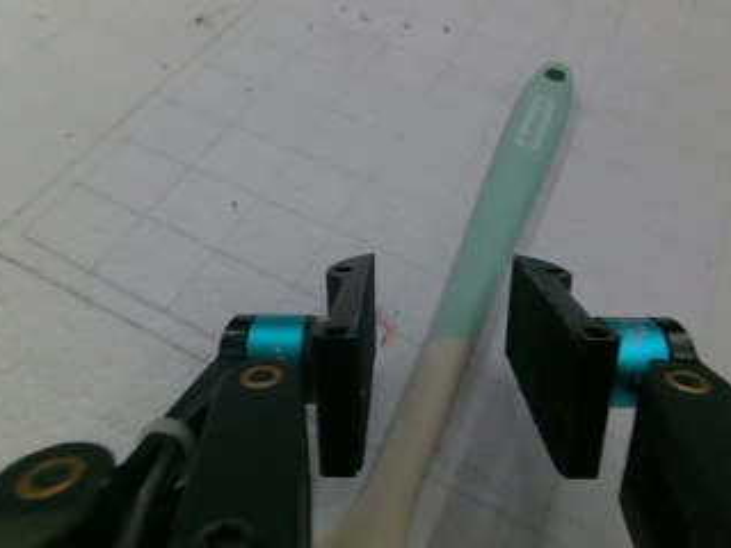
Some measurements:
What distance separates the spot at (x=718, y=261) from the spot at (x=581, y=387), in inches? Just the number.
3.5

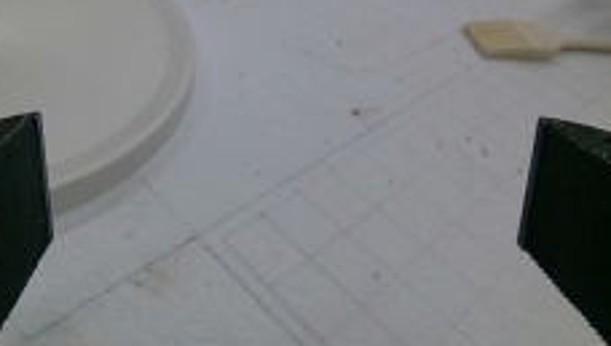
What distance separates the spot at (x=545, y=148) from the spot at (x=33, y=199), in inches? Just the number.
3.3

